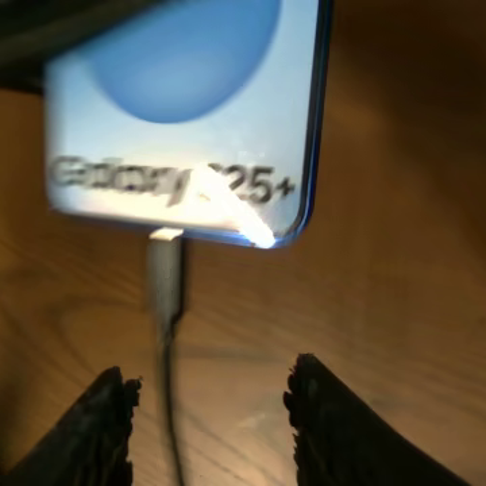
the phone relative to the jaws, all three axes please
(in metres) 0.002 to the left; 0.060 up; 0.032 forward
